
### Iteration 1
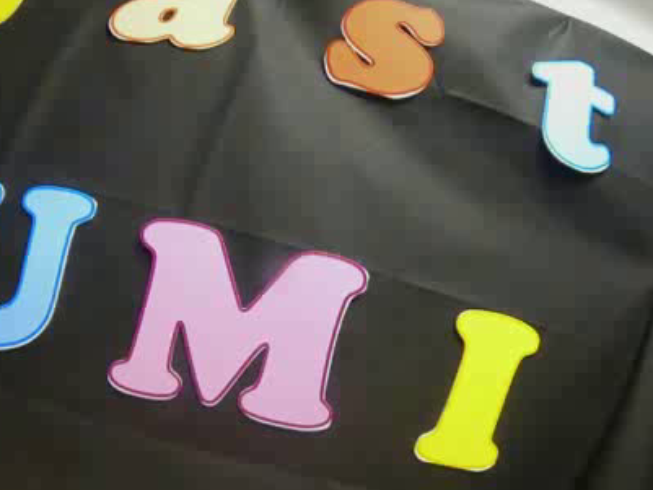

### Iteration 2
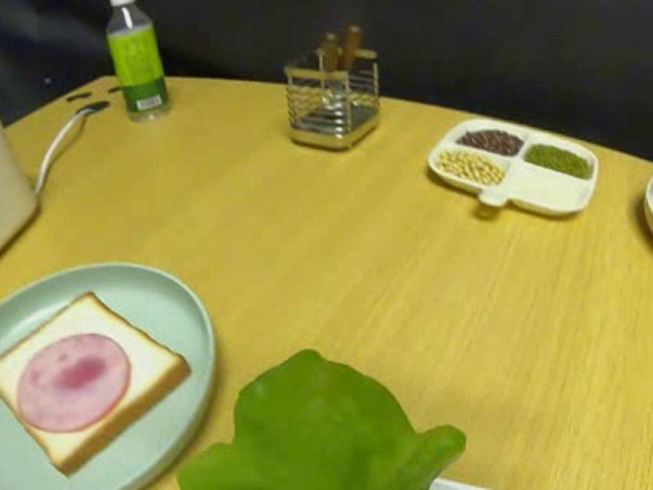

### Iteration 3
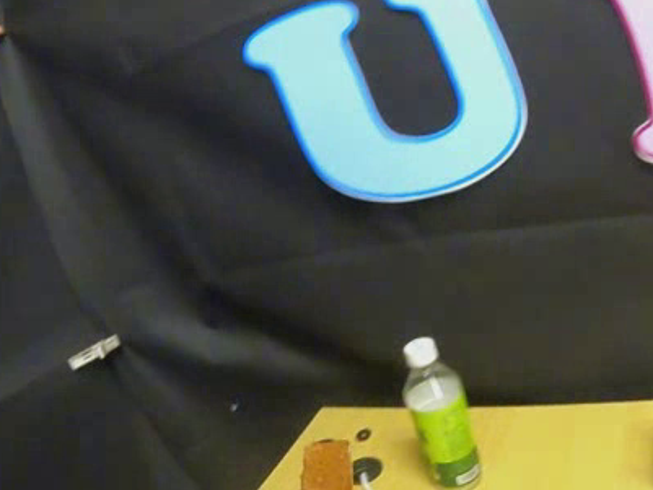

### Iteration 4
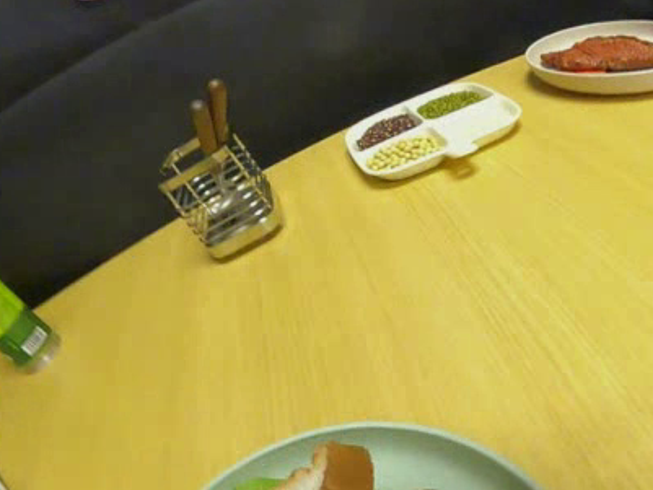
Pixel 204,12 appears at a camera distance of 55 cm.
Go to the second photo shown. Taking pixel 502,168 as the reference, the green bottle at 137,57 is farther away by 15 cm.
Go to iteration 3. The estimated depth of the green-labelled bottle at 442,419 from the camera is 51 cm.
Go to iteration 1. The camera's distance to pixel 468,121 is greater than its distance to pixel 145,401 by 15 cm.
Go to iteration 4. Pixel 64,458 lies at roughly 34 cm from the camera.
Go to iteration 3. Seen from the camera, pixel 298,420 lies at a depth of 89 cm.
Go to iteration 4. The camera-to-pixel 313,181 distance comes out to 52 cm.
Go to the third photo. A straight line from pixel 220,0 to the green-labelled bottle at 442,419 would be 68 cm long.
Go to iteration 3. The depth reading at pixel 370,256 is 72 cm.
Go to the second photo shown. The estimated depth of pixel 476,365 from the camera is 31 cm.
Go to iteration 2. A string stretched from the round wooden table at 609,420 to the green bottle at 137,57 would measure 67 cm.
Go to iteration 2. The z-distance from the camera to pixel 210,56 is 79 cm.
